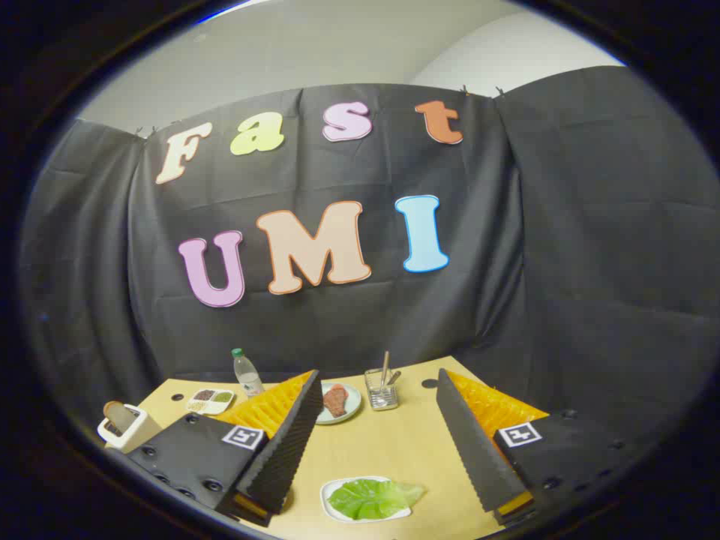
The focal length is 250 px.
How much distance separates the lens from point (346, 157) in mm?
798

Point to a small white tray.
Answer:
(329, 509)

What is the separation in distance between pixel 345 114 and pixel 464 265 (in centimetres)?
80.5

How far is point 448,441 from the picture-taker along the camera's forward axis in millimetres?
387

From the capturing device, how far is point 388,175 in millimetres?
812

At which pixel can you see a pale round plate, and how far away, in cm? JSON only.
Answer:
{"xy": [351, 409], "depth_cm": 56.1}

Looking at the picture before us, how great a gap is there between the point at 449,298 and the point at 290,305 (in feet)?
1.87

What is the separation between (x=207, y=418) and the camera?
0.07m

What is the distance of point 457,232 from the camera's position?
33.09 inches

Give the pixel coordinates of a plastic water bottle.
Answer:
(247, 373)

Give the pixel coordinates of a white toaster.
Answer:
[133, 433]

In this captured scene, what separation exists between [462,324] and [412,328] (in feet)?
0.63

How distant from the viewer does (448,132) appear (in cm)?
77.8

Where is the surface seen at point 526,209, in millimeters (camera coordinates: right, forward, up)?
(618, 747, 272)

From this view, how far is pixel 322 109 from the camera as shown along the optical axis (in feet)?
2.50

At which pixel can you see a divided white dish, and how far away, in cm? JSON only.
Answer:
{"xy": [208, 401], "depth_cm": 56.7}

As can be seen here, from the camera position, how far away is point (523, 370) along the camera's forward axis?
80.6 centimetres

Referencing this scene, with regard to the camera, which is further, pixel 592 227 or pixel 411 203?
pixel 411 203

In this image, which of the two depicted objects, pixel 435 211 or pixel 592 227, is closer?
pixel 592 227

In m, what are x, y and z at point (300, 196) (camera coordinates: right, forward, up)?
(-0.211, 0.806, 0.291)

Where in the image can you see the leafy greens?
[373, 496]

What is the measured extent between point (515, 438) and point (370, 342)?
85.0 centimetres

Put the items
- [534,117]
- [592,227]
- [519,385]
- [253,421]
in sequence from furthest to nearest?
1. [519,385]
2. [534,117]
3. [592,227]
4. [253,421]
